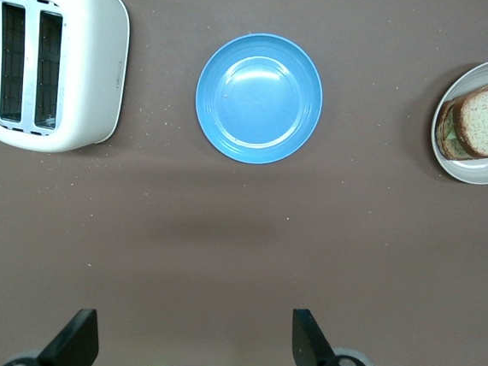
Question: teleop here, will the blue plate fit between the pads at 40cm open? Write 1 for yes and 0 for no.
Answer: 1

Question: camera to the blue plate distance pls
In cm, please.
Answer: 53.3cm

